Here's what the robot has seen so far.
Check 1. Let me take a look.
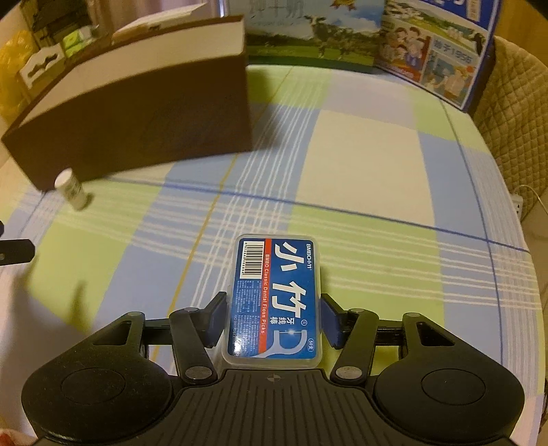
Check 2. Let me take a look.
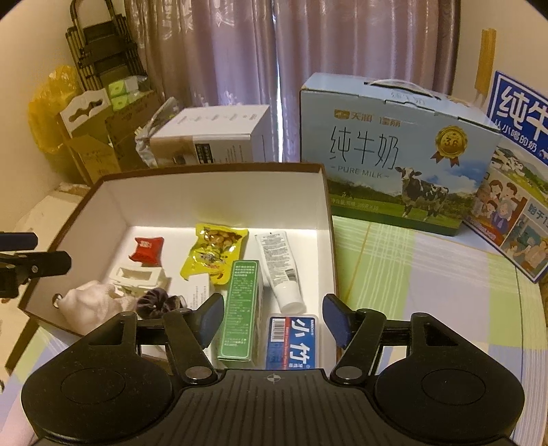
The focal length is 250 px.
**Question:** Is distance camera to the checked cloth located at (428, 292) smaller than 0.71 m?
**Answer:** Yep.

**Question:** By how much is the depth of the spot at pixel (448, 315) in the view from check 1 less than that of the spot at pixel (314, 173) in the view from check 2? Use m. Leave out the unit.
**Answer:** 0.129

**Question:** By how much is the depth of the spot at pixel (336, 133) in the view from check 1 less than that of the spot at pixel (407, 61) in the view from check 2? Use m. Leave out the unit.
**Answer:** 0.526

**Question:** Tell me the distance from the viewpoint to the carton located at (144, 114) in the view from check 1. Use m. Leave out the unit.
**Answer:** 0.206

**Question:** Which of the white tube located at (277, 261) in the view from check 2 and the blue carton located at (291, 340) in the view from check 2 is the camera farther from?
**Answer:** white tube

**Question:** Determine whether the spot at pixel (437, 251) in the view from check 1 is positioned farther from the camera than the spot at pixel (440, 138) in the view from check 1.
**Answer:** Nope.

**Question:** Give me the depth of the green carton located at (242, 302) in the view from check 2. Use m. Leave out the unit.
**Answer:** 0.247

